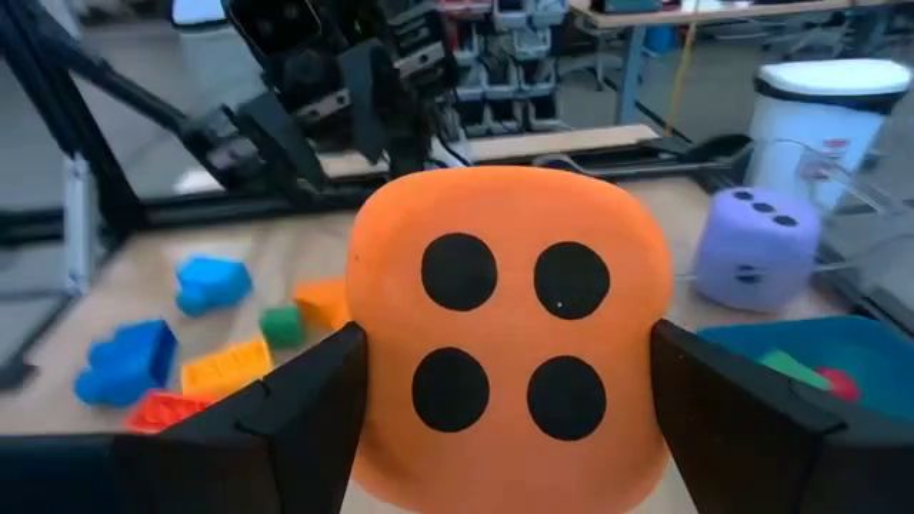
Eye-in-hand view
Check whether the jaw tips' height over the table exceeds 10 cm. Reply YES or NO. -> YES
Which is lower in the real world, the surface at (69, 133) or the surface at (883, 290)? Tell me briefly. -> The surface at (883, 290) is lower.
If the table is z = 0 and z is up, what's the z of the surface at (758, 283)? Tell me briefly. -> It's 2.4 cm up.
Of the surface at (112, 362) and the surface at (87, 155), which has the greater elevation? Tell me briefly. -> The surface at (87, 155) is higher.
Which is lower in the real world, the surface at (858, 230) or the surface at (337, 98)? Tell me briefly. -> It's the surface at (858, 230).
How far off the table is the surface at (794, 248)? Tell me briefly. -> Its height is 5.9 cm.
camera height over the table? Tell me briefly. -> The camera is at 28.6 cm.
